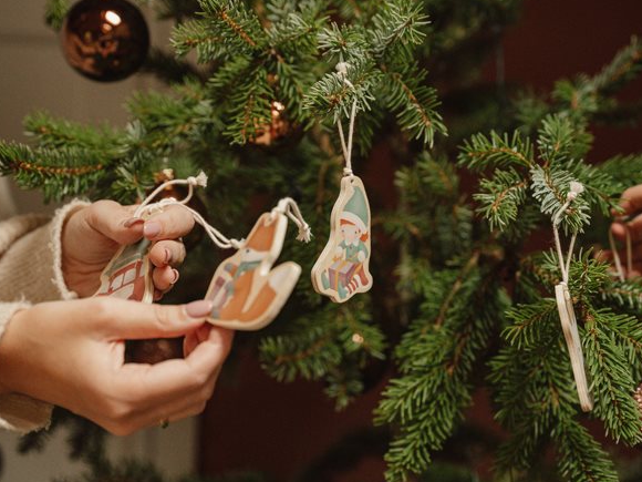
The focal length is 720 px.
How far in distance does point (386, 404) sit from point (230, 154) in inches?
11.2

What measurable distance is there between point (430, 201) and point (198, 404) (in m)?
0.30

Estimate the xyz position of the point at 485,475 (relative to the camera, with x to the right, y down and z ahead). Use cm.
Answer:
(26, 37, 113)

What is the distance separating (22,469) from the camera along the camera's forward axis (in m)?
1.26

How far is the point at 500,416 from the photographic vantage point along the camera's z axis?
58 centimetres

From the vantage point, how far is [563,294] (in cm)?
52

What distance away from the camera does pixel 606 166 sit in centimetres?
67

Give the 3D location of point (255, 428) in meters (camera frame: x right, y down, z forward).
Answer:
(-0.12, 0.35, 1.33)

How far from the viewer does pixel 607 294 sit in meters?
0.57

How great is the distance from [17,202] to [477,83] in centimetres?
72

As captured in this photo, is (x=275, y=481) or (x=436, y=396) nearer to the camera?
(x=436, y=396)

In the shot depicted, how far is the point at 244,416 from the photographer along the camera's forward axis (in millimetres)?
1331

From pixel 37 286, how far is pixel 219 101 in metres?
0.24

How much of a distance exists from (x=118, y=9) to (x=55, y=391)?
372 millimetres

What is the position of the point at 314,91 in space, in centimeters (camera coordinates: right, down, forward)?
(0, -11, 52)

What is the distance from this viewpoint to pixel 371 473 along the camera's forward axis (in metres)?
1.31

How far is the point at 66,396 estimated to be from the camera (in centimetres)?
53

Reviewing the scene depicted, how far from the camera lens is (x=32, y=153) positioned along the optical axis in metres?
0.62

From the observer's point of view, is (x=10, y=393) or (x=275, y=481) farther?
(x=275, y=481)

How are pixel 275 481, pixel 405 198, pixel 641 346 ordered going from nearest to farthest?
pixel 641 346, pixel 405 198, pixel 275 481

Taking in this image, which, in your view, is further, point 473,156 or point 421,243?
point 421,243

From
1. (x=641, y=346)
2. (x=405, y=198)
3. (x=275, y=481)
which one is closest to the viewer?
(x=641, y=346)

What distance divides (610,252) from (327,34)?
1.20 feet
